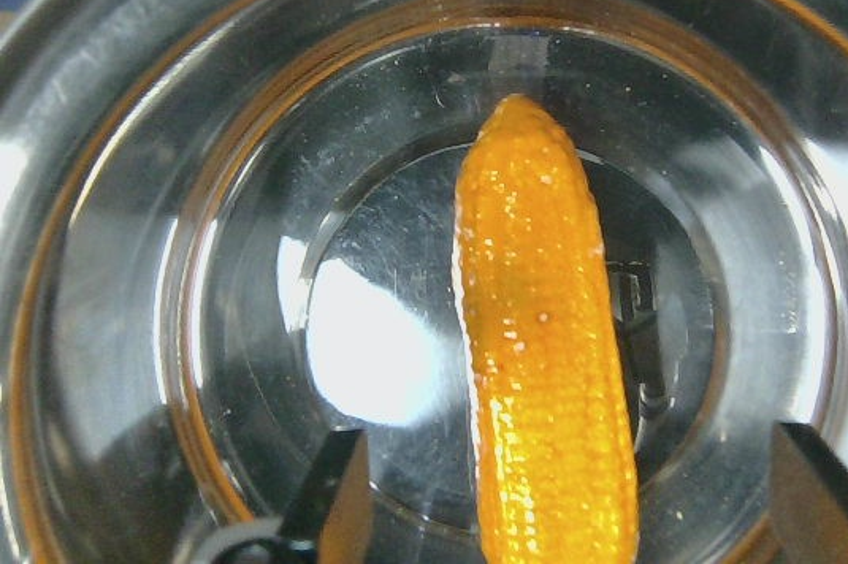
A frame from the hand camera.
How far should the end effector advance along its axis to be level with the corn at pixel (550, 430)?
0.020 m
